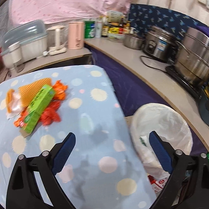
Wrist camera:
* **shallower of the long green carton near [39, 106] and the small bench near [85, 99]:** long green carton
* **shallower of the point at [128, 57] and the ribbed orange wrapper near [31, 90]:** ribbed orange wrapper near [31, 90]
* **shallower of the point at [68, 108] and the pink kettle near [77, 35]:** point at [68, 108]
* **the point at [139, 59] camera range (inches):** 22.4
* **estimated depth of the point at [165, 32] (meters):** 0.462
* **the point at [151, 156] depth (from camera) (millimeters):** 210
